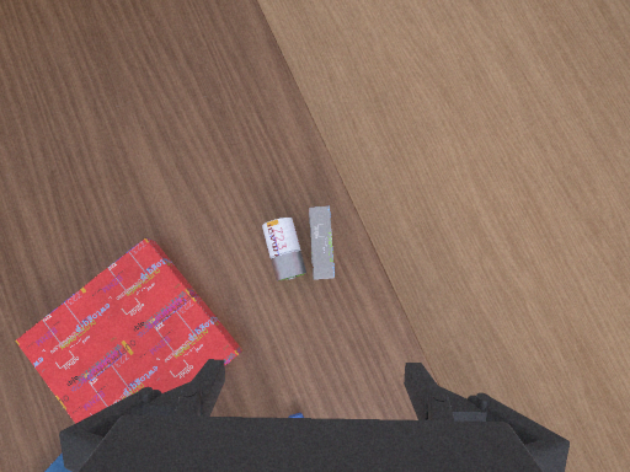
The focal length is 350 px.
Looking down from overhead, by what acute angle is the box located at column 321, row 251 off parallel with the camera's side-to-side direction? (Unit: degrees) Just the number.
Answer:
86
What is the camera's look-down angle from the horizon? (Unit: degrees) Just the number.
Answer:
82
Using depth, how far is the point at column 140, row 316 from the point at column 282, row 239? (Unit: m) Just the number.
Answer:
0.162
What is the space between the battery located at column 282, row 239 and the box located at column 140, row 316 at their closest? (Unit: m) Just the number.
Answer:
0.074
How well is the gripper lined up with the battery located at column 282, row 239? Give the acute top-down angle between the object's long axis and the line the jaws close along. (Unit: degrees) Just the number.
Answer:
74
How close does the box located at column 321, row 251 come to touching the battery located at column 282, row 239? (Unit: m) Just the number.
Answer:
0.007
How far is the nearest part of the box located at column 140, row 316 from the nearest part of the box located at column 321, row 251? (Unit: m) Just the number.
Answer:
0.105
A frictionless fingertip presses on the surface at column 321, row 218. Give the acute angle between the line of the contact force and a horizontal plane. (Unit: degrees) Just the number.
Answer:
90
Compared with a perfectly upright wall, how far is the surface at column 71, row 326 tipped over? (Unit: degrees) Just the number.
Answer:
90
